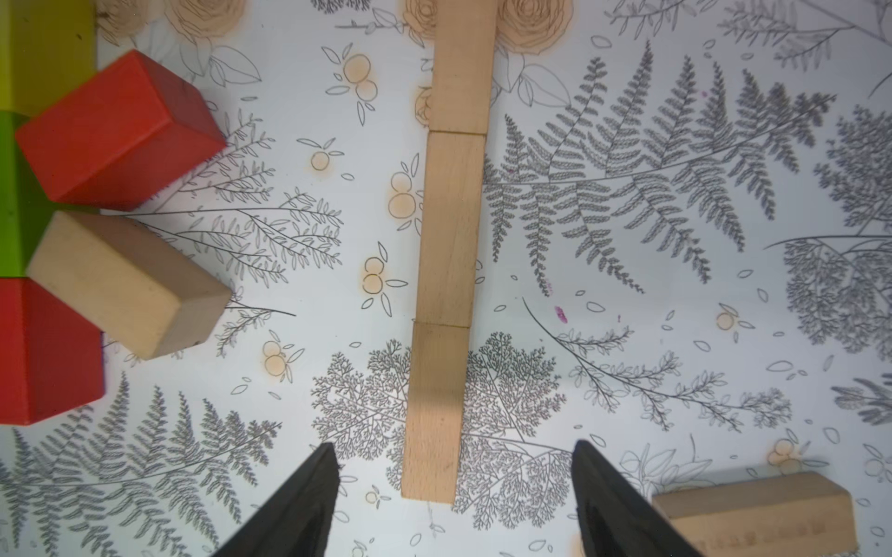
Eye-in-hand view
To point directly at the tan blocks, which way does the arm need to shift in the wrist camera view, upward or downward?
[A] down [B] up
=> [B]
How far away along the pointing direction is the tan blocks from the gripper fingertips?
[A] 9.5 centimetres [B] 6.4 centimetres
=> [B]
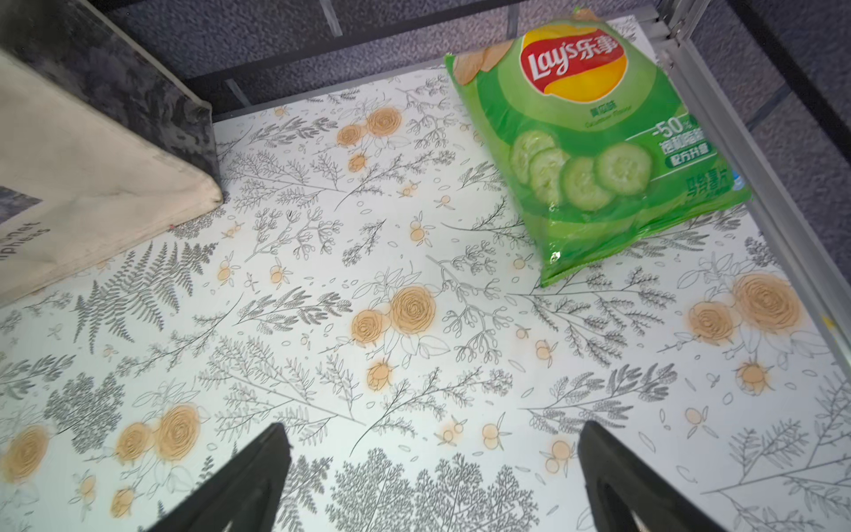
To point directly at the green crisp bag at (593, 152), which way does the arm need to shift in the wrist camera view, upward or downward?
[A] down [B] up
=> [B]
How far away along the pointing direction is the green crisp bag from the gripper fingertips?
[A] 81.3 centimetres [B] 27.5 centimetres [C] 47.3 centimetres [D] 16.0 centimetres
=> [D]
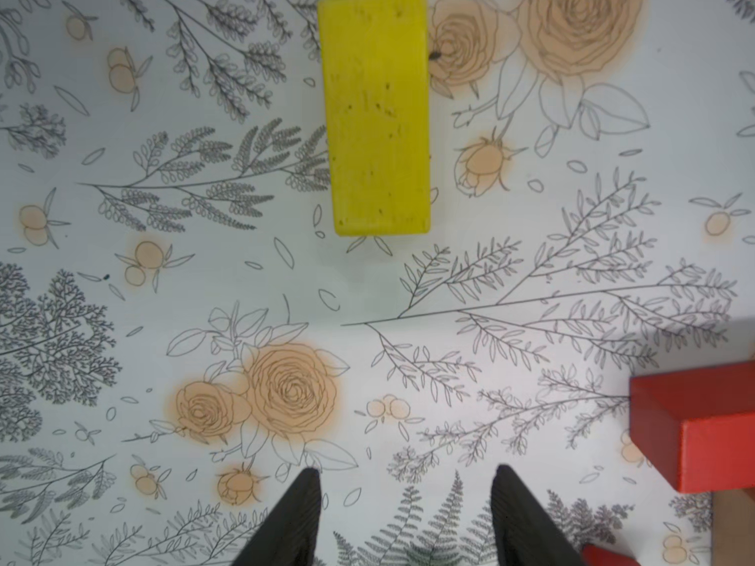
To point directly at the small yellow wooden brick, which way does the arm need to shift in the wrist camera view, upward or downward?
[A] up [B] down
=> [A]
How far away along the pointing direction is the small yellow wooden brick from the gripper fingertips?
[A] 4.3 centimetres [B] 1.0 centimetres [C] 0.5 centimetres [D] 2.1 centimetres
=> [A]
